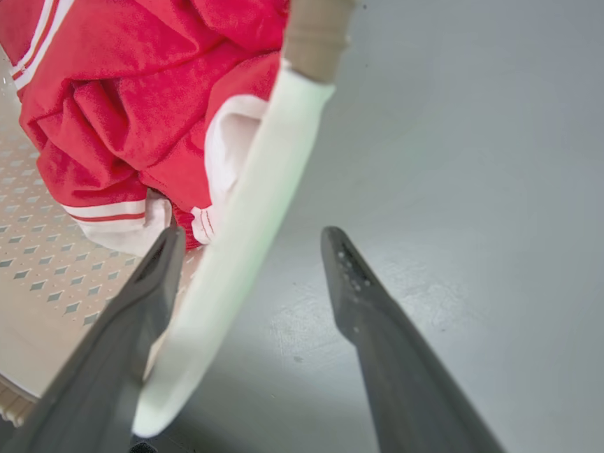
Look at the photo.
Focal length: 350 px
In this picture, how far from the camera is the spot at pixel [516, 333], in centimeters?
Maybe 24.5 cm.

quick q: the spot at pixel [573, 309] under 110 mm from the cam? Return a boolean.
false

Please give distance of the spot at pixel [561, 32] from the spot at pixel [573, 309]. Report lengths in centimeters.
About 15.9 cm.

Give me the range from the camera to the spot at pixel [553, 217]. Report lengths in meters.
About 0.218 m.

